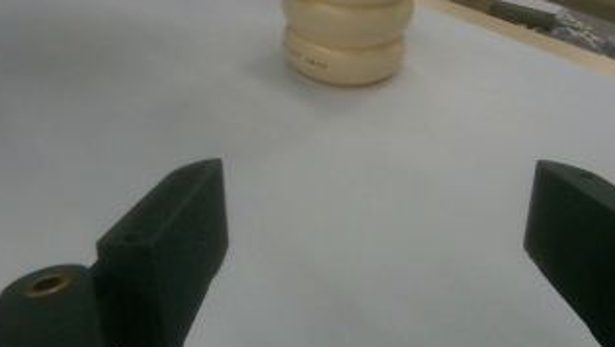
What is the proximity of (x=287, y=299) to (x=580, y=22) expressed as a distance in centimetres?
186.8

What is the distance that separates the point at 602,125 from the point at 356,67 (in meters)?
0.191

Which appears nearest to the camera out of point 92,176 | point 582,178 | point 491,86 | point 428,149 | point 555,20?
point 582,178

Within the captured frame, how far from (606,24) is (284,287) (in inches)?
73.09

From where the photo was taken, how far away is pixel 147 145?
10.67 inches

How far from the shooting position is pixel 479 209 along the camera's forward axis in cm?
23.8

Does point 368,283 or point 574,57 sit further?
point 574,57

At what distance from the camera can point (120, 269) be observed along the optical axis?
0.070 m

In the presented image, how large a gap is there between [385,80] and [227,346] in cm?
23.6

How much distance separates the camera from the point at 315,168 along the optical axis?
260mm

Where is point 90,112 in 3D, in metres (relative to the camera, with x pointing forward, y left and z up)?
(0.294, 0.146, 0.042)

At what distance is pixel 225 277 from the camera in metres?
0.204

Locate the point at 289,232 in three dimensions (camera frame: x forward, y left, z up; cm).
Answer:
(22.4, 0.9, -3.1)

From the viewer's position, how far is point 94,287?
6.9 centimetres

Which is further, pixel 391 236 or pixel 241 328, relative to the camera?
pixel 391 236

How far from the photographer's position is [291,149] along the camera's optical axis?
273 millimetres

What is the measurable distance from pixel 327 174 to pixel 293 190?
0.024 meters

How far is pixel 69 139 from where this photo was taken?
0.273 metres

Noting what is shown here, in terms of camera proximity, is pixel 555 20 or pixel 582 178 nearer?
pixel 582 178

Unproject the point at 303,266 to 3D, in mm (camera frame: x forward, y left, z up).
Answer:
(210, 2, -45)

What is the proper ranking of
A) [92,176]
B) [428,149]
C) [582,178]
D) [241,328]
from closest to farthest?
[582,178] < [241,328] < [92,176] < [428,149]

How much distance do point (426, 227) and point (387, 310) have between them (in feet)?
0.185

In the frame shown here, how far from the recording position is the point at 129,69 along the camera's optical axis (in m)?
0.336
